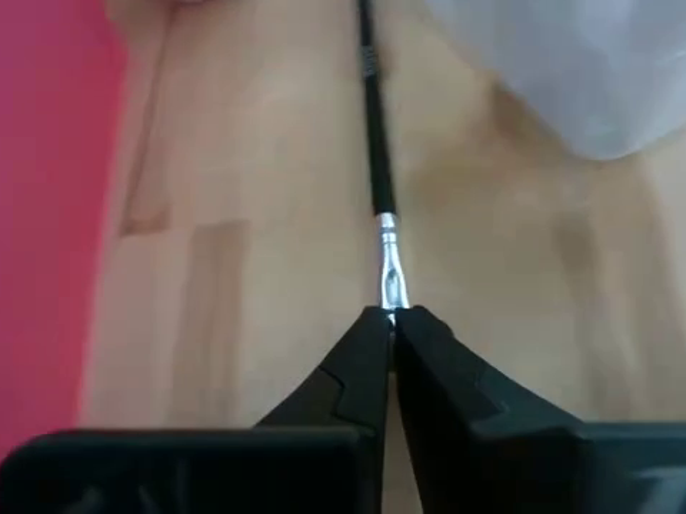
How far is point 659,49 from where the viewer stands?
0.378ft

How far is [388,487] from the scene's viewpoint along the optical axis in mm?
96

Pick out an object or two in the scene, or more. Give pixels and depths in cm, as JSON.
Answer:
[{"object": "paintbrush ferrule", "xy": [389, 271], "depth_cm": 11.2}]

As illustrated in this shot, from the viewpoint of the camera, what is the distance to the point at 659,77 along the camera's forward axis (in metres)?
0.112

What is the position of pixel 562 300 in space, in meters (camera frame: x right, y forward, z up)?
(0.048, 0.100, -0.009)

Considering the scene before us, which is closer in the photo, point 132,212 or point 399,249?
point 399,249

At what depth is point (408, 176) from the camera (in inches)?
4.74

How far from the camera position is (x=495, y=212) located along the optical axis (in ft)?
0.364

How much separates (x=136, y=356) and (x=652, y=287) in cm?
12.2

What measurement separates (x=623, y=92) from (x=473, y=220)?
50mm

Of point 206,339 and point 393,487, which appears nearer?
point 393,487

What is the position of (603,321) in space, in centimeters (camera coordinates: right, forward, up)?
(5.5, 9.6, -1.4)

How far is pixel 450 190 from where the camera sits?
116 millimetres

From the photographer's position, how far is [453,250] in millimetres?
110

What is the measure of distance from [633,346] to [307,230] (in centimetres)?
7.8

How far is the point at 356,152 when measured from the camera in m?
0.127

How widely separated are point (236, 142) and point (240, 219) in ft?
0.086

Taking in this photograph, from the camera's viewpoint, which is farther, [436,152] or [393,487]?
[436,152]
